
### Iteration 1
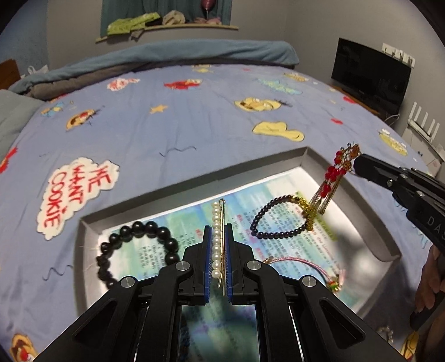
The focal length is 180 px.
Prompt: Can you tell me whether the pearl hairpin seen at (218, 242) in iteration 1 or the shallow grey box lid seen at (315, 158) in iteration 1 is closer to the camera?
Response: I'd say the pearl hairpin.

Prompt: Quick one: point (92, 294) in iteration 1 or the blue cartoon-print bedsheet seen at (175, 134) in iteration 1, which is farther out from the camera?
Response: The blue cartoon-print bedsheet seen at (175, 134) in iteration 1 is the more distant one.


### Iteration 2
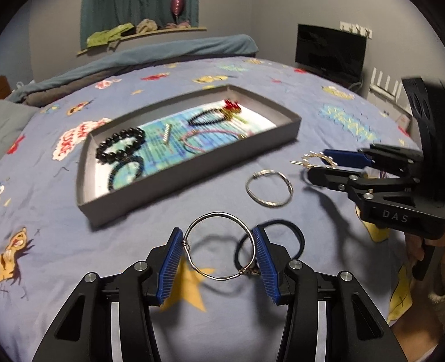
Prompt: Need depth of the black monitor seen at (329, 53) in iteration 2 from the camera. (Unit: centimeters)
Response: 103.0 cm, roughly.

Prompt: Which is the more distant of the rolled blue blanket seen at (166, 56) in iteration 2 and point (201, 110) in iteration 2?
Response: The rolled blue blanket seen at (166, 56) in iteration 2 is further away.

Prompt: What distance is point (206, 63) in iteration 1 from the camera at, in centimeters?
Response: About 81.8 cm from the camera.

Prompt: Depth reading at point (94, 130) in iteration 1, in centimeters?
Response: Close to 31.4 cm.

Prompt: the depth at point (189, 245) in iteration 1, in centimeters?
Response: The camera is 16.1 cm from point (189, 245) in iteration 1.

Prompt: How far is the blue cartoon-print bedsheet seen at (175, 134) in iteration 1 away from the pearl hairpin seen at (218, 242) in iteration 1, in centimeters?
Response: 23.3 cm

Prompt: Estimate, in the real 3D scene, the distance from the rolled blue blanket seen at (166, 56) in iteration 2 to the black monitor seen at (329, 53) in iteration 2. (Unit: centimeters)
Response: I'd say 131.0 cm.

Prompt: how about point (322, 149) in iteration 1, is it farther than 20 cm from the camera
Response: yep

